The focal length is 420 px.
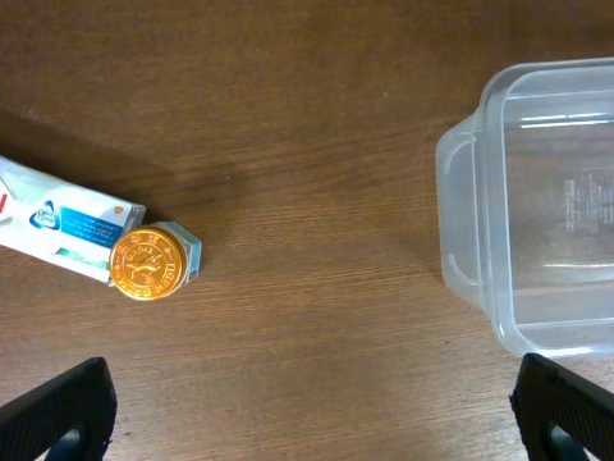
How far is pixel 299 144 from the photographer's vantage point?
0.274 meters

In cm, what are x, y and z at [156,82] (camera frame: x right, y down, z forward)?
(-9.6, -9.5, 26.9)

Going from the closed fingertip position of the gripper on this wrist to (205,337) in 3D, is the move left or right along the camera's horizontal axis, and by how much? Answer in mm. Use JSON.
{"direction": "left", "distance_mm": 69}

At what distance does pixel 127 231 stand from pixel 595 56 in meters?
0.329

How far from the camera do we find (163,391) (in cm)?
27.6

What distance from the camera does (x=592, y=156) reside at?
28.1 centimetres

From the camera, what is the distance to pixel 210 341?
0.907ft

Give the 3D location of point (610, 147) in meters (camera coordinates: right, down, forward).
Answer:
(0.212, -0.058, 0.281)

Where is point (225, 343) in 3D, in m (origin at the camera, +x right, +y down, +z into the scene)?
(-0.054, 0.075, 0.277)

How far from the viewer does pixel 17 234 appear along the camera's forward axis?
0.240 meters

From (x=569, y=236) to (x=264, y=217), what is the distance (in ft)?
0.695

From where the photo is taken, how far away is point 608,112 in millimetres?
280

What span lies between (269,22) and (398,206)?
0.484ft

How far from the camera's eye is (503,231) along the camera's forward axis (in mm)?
180

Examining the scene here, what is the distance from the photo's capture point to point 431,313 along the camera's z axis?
28.1cm

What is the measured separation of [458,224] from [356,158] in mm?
83

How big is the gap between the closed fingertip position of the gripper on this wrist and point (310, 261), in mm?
182

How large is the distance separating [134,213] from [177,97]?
8.1 centimetres

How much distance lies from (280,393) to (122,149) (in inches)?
7.53

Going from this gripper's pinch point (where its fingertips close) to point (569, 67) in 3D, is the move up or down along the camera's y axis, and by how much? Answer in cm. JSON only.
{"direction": "up", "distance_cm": 10.5}

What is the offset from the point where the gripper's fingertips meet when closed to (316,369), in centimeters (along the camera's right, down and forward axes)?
(0.5, 6.0, 18.5)

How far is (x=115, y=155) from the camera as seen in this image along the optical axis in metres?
0.270
